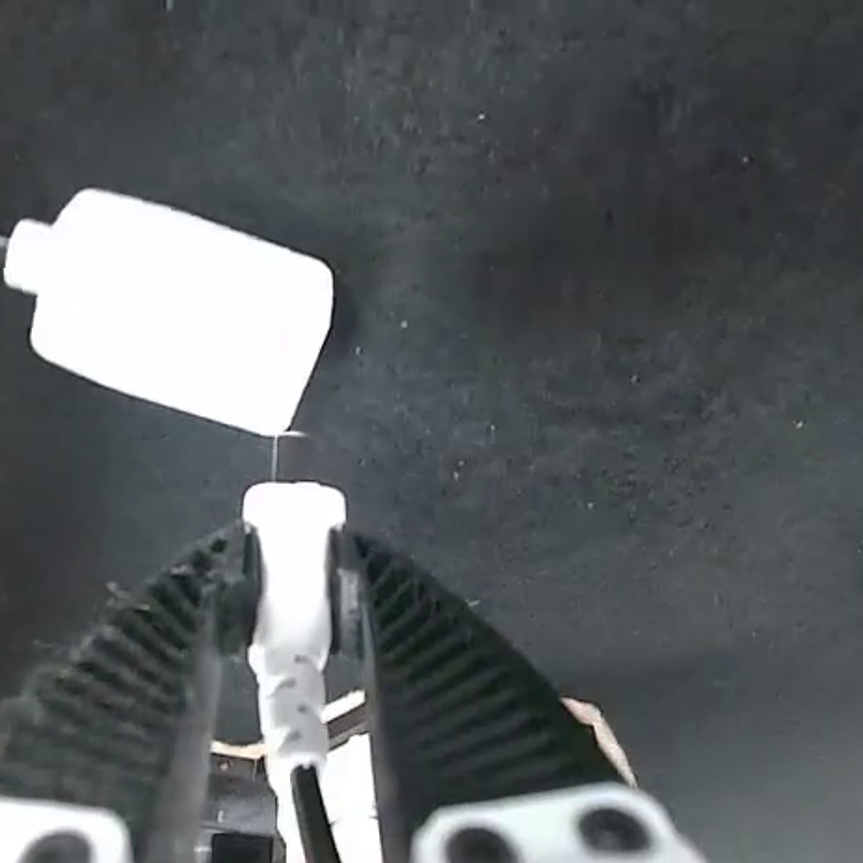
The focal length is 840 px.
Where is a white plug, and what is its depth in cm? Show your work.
Position in the image: (183, 311)
Edges: (7, 253), (316, 356)
Size in pixels = √((316 − 7)² + (356 − 253)²) = 326 px
Physical size ≈ 5.6 cm
Depth = focal length × physical size ÷ size in pixels = 840 × 5.6 ÷ 326 = 14.4 cm
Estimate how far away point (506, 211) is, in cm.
15.3
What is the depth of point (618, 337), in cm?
17.0
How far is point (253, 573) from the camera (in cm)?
12.6
